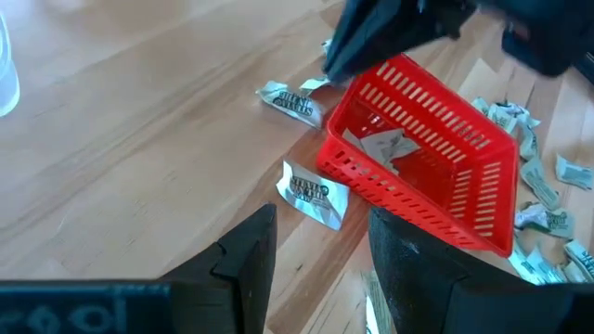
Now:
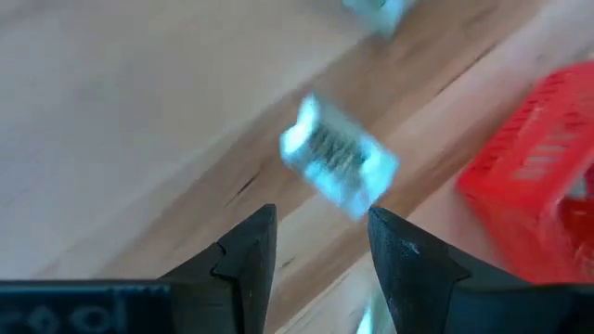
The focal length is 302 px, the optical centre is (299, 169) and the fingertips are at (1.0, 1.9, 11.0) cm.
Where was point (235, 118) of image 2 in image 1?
[249, 178]
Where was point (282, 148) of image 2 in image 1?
[278, 191]
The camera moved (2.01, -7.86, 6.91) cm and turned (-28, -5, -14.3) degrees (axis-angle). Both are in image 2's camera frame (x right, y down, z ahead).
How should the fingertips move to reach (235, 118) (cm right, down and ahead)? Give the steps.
In image 1: (249, 178)
Lens distortion: small
Corrected for the turn = (249, 178) rotated by (28, 5, 14.3) degrees = (291, 11)
Shift in y = 11 − 118 = -107 px
Pixels from centre = 11 − 169 = -158 px
Depth = (focal length × move down − pixels from centre × move ahead) / shift = (302 × (-7.86) − (-158) × 6.91) / (-107) = (-2373.72 − (-1091.78)) / (-107) = -1281.94 / (-107) = 12.0 cm
Right of the camera = (x − centre x) × depth / focal length = (235 − 299) × 12.0 / 302 = -2.5 cm
Down from the camera = (y − centre y) × depth / focal length = (118 − 169) × 12.0 / 302 = -2.0 cm
From the fingertips = (right, down, depth) − fingertips = (-2.5, -2.0, 12.0) − (1.0, 1.9, 11.0) = (-3.5, -3.9, 1.0) cm
Between the fingers? no
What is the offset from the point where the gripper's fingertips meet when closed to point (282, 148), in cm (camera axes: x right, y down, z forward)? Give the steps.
In image 1: (278, 191)
Lens distortion: small
Corrected for the turn = (278, 191) rotated by (28, 5, 14.3) degrees = (319, 34)
Shift in y = 34 − 148 = -114 px
Pixels from centre = 34 − 169 = -135 px
Depth = (focal length × move down − pixels from centre × move ahead) / shift = (302 × (-7.86) − (-135) × 6.91) / (-114) = (-2373.72 − (-932.85)) / (-114) = -1440.87 / (-114) = 12.6 cm
Right of the camera = (x − centre x) × depth / focal length = (282 − 299) × 12.6 / 302 = -0.7 cm
Down from the camera = (y − centre y) × depth / focal length = (148 − 169) × 12.6 / 302 = -0.9 cm
From the fingertips = (right, down, depth) − fingertips = (-0.7, -0.9, 12.6) − (1.0, 1.9, 11.0) = (-1.7, -2.8, 1.6) cm
Between the fingers? no
